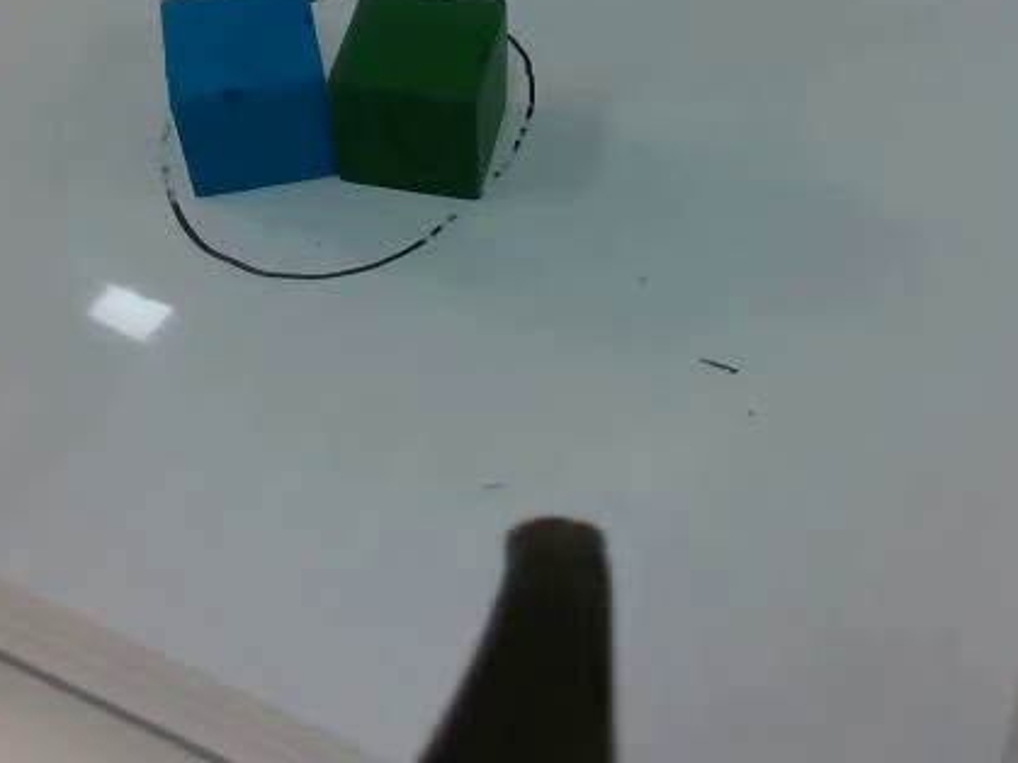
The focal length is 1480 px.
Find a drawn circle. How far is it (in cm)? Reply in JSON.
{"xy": [509, 149], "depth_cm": 51.3}
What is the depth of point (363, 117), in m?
0.475
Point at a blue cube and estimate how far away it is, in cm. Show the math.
Position in the image: (244, 57)
Endpoints: (171, 98), (323, 77)
Span in pixels = sqrt((323 - 171)**2 + (98 - 77)**2) = 153 px
Physical span ~ 4.8 cm
Distance from the camera = focal length * physical span / span in pixels = 1480 * 4.8 / 153 = 46.4 cm
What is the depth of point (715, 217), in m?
0.490
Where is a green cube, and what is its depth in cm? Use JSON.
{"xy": [416, 88], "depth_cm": 46.3}
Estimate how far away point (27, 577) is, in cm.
41.3
